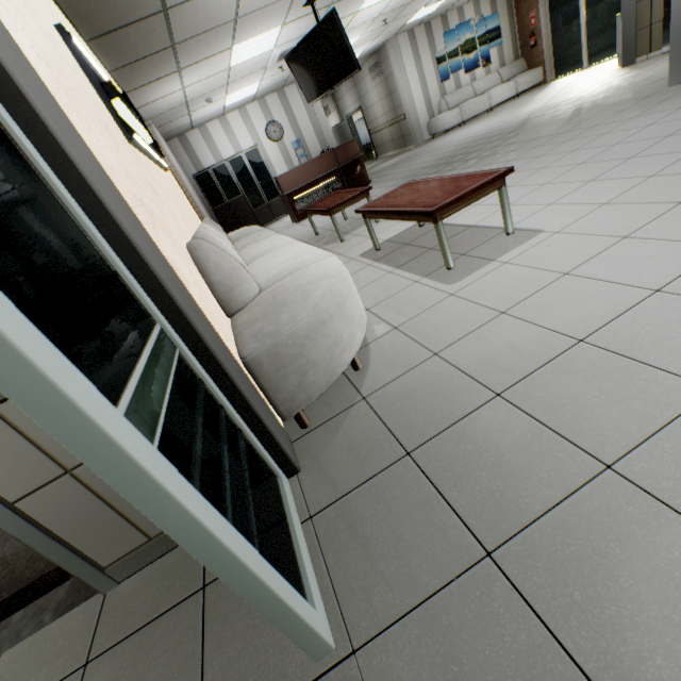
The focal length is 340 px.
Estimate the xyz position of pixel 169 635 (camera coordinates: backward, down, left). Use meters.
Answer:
(-1.27, 1.11, 0.64)

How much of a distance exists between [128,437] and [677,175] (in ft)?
12.7

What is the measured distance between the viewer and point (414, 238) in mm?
3947

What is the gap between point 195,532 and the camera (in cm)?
72

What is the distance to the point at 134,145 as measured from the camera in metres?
2.78

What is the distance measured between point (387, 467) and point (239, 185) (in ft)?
36.4

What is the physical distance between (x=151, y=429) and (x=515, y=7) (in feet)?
58.0

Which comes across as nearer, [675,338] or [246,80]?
[675,338]

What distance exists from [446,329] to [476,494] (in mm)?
1147

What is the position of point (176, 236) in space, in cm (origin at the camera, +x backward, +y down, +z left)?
(-227, -69, 110)

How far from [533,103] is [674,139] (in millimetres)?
7989

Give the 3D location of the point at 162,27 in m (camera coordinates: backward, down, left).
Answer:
(-4.32, -3.98, 2.26)

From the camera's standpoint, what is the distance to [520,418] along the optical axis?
1.42 metres

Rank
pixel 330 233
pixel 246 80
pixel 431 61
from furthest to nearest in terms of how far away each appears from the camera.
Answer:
pixel 431 61 → pixel 246 80 → pixel 330 233

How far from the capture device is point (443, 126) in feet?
39.4

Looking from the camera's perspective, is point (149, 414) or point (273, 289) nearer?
point (149, 414)

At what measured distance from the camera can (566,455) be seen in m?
1.22

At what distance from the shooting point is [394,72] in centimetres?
1167

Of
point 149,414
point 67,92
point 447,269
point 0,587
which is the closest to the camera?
point 149,414

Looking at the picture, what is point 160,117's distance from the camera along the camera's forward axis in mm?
7656

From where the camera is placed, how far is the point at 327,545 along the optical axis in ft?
4.31

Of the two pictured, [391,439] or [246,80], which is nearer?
[391,439]

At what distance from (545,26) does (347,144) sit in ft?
30.5
